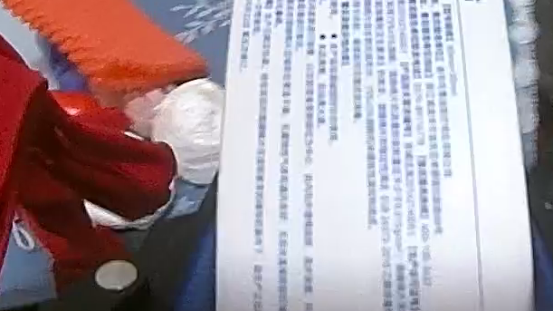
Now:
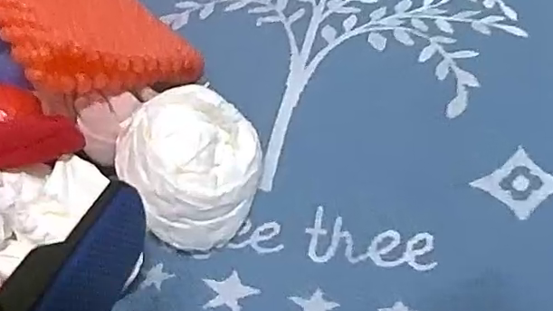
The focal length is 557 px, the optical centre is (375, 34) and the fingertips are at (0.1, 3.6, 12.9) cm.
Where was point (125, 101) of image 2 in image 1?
[156, 94]
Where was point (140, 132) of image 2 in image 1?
[166, 112]
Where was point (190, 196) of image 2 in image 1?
[199, 146]
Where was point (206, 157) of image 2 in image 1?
[207, 122]
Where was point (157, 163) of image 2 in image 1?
[178, 129]
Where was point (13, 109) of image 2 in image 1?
[81, 107]
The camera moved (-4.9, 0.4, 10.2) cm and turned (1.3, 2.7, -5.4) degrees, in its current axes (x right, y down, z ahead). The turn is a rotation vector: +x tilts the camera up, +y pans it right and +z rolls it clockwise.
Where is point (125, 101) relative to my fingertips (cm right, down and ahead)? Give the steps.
Same point in image 1: (156, 94)
Lens distortion: significant, but it mostly cancels in the depth
Corrected for the turn = (156, 94) rotated by (-1.3, -2.7, 5.4) degrees = (119, 86)
Disparity in y = 86 − 101 = -15 px
Pixels from centre = 86 − 34 = 52 px
Depth = (focal length × move down − pixels from centre × move ahead) / disparity = (557 × 0.4 − 52 × 10.2) / (-15) = (222.8 − 530.4) / (-15) = -307.6 / (-15) = 20.5 cm
Right of the camera ≈ -10.0 cm
Down from the camera ≈ 2.6 cm
Offset = (right, down, depth) − fingertips = (-10.0, 2.6, 20.5) − (0.1, 3.6, 12.9) = (-10.1, -1.0, 7.6) cm
Would the fingertips close on that exact spot? no
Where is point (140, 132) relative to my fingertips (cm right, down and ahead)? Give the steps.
Same point in image 1: (166, 112)
Lens distortion: significant, but it mostly cancels in the depth
Corrected for the turn = (166, 112) rotated by (-1.3, -2.7, 5.4) degrees = (128, 105)
Disparity in y = 105 − 132 = -27 px
Pixels from centre = 105 − 34 = 71 px
Depth = (focal length × move down − pixels from centre × move ahead) / disparity = (557 × 0.4 − 71 × 10.2) / (-27) = (222.8 − 724.2) / (-27) = -501.4 / (-27) = 18.6 cm
Right of the camera ≈ -8.5 cm
Down from the camera ≈ 3.5 cm
Offset = (right, down, depth) − fingertips = (-8.5, 3.5, 18.6) − (0.1, 3.6, 12.9) = (-8.6, -0.1, 5.7) cm
Would the fingertips close on that exact spot? no
